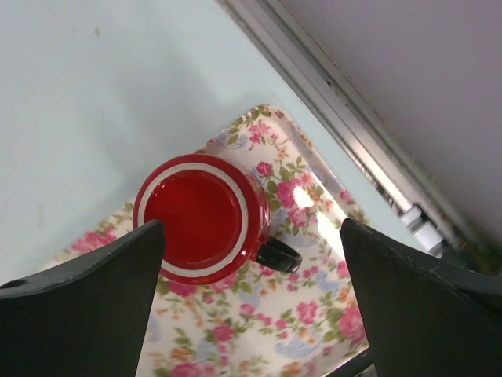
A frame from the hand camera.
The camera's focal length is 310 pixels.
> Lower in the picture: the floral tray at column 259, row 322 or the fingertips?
The floral tray at column 259, row 322
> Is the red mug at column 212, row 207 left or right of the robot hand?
Left
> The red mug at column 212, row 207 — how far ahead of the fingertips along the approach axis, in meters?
0.026 m
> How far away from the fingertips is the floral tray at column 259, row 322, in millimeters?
150 mm
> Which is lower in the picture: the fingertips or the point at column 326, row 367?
The point at column 326, row 367
